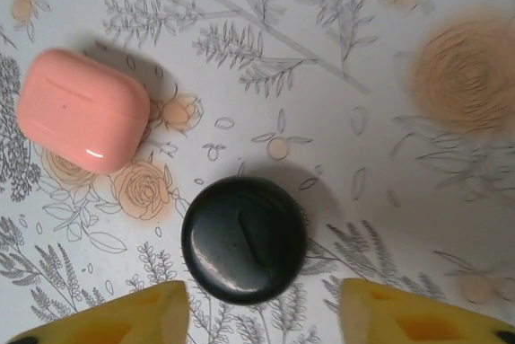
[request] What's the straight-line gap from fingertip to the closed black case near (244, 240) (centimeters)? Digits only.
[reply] 3.5
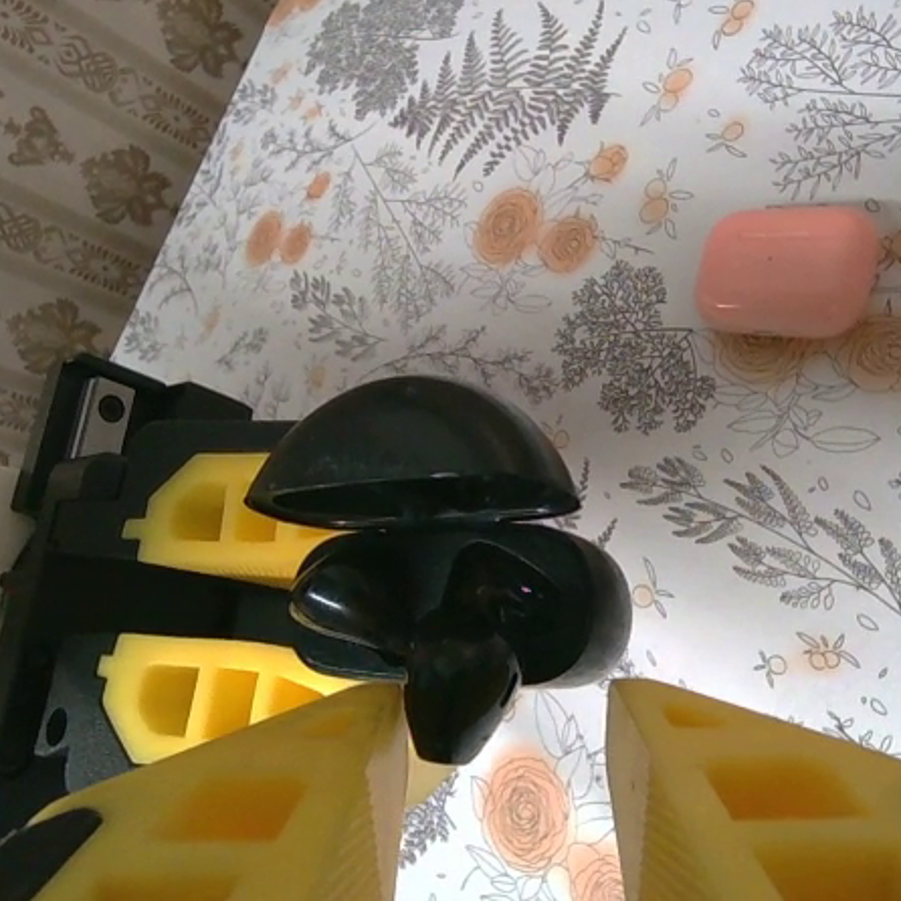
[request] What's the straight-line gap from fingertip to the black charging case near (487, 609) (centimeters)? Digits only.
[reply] 1.3
